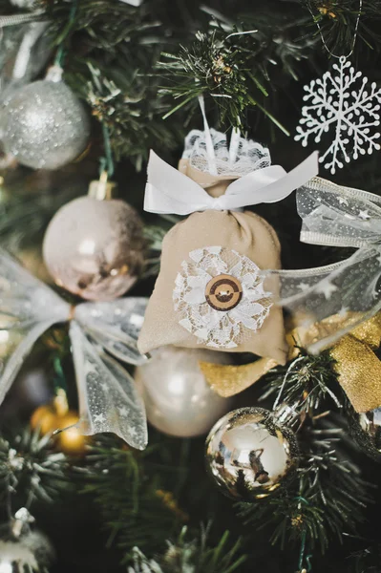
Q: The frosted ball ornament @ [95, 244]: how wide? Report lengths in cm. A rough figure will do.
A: Probably around 6 cm.
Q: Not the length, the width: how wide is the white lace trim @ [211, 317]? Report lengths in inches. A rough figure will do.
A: Looks like 2 in.
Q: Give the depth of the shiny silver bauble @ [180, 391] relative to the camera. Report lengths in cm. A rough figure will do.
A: The depth is 53 cm.
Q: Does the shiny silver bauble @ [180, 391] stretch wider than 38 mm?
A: Yes
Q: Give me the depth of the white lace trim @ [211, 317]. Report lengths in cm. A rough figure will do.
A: The white lace trim @ [211, 317] sits about 46 cm away.
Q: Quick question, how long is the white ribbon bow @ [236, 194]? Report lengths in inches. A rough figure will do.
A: It's 4 in long.
